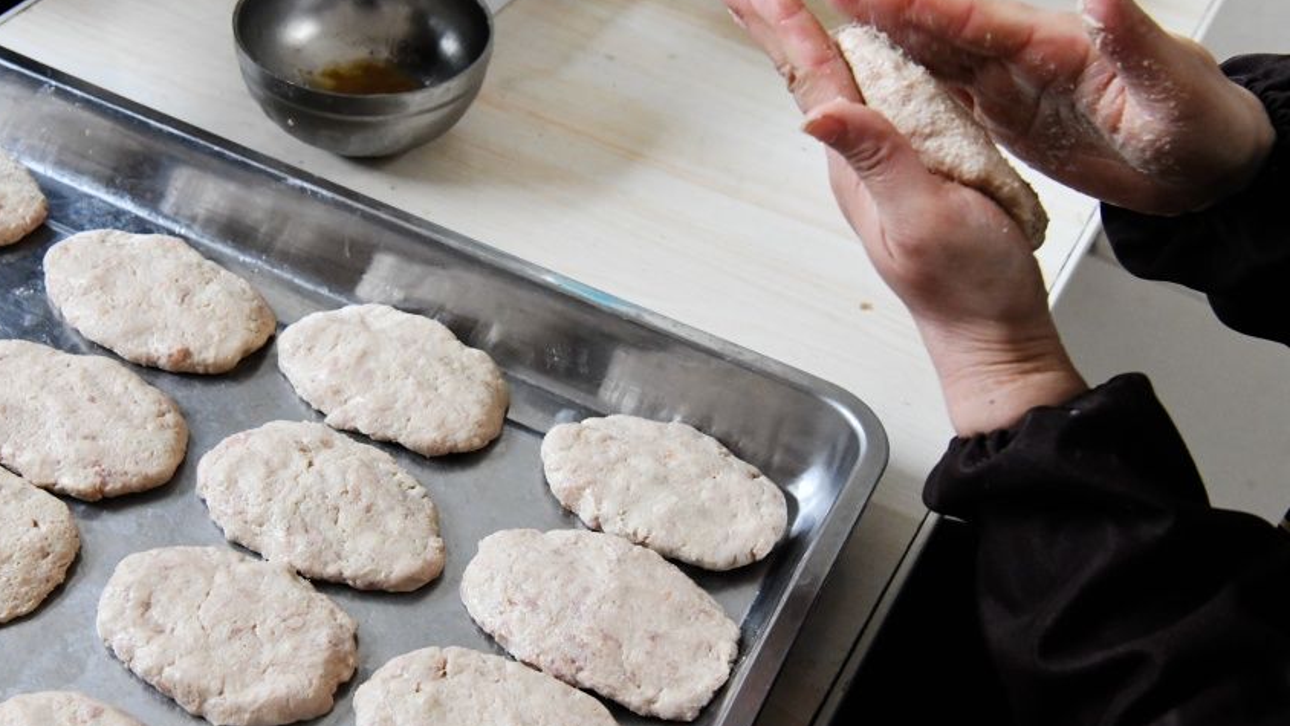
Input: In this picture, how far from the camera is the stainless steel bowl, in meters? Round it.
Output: About 0.95 m.
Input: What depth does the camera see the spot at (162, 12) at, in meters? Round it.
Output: Roughly 0.98 m from the viewpoint.
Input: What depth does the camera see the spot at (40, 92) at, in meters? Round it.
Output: It's about 0.88 m away.
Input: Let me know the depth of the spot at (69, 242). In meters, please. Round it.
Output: Depth: 0.85 m.
